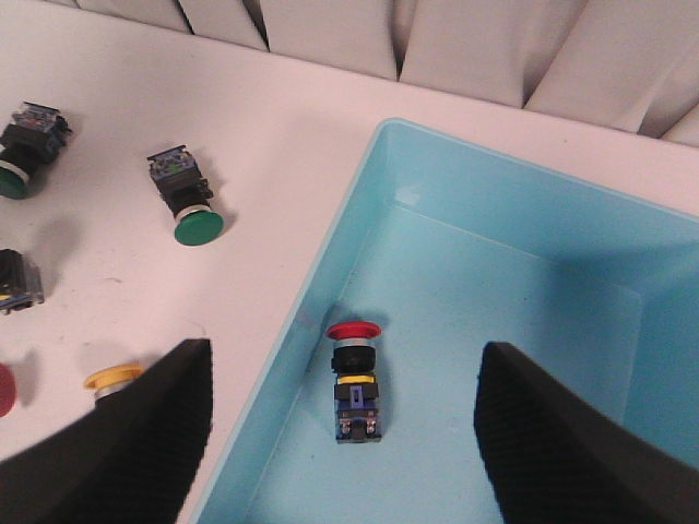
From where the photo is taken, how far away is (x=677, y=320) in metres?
0.36

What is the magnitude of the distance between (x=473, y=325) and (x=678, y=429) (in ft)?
0.47

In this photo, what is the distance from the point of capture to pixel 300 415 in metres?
0.38

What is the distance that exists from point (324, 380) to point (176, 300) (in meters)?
0.13

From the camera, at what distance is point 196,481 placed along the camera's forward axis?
36.6 centimetres

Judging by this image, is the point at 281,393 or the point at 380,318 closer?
the point at 281,393

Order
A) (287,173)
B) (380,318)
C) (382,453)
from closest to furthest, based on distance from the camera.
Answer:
1. (382,453)
2. (380,318)
3. (287,173)

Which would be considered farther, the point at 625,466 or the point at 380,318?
the point at 380,318

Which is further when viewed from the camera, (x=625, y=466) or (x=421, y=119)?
(x=421, y=119)

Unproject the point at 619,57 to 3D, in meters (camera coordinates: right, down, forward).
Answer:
(0.199, -0.140, 0.394)

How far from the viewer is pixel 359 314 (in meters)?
0.41

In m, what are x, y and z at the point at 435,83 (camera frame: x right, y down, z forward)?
(0.081, -0.150, 0.489)

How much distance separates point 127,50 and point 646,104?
18.30 inches

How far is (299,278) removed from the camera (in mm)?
427

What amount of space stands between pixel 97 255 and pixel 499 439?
0.40 meters

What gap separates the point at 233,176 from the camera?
0.47m

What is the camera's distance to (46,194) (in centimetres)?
45.4

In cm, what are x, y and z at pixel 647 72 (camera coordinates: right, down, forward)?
(22.1, -13.0, 39.9)

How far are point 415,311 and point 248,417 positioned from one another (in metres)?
0.17

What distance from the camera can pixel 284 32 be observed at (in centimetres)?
47.9

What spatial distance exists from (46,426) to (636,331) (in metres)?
0.43

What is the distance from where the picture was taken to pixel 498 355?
0.11 meters

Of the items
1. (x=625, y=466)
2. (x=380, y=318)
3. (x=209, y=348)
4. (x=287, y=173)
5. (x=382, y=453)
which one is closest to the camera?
(x=625, y=466)
